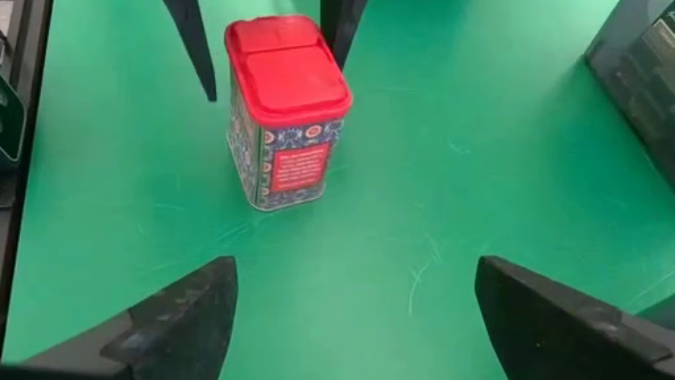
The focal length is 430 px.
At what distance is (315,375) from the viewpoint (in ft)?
0.656

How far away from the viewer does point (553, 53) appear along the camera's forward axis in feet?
1.254

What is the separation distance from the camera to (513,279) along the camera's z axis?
91mm

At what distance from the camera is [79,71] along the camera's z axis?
0.893 ft

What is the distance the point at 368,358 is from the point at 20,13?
1.052 feet

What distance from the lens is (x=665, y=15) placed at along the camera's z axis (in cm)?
33.2

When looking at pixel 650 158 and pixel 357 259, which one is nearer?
pixel 357 259

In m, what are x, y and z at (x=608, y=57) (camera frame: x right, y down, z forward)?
(0.224, -0.109, 0.361)

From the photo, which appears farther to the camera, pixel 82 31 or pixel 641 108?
pixel 641 108

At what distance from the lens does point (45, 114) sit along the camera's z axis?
9.83 inches

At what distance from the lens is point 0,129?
0.206 metres

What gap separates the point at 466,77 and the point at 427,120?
6.4cm

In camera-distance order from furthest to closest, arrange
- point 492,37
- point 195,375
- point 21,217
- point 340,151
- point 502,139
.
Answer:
point 492,37 → point 502,139 → point 340,151 → point 21,217 → point 195,375

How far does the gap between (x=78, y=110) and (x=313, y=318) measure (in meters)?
0.190

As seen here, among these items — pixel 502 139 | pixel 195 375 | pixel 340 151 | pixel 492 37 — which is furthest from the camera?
pixel 492 37

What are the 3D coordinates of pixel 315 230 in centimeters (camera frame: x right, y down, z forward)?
(-1.3, 2.3, 24.3)

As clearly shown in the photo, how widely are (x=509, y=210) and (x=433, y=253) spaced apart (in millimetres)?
67

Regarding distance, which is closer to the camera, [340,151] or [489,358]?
[489,358]

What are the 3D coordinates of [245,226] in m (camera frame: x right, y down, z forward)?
(-0.051, 0.020, 0.235)

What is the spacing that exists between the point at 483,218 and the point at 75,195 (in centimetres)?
23.8

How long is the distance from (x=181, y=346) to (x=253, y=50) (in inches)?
5.92

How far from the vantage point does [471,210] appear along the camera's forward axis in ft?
0.891

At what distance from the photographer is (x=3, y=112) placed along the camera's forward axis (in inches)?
8.32
